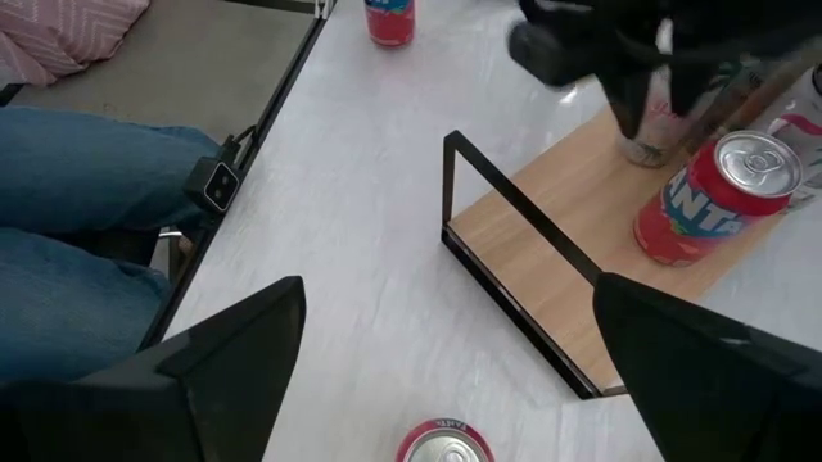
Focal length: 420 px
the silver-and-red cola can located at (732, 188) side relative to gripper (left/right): right
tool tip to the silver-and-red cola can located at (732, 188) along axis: 17.7 centimeters
